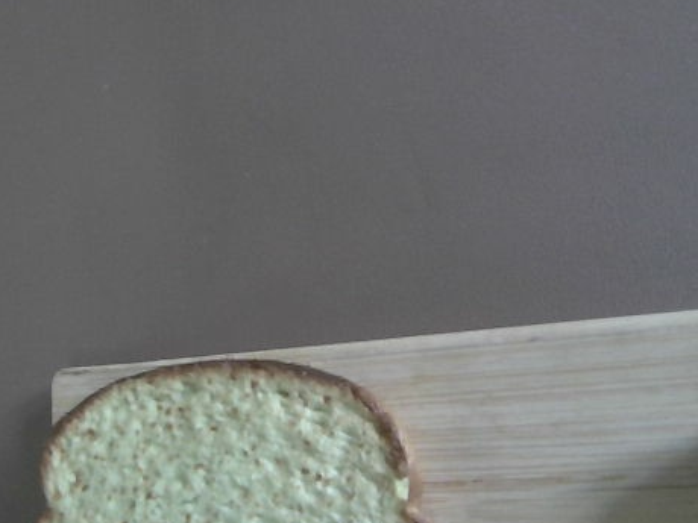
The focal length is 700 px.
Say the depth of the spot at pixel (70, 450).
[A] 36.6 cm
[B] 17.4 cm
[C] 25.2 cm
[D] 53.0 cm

B

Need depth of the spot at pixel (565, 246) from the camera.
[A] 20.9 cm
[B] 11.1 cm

A

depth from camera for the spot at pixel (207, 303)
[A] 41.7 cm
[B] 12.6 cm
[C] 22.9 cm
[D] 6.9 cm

C

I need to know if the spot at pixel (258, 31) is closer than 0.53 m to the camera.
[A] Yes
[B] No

A

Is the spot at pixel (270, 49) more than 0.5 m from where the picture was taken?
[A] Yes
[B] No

B

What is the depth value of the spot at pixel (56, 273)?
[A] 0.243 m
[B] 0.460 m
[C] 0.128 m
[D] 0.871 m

A

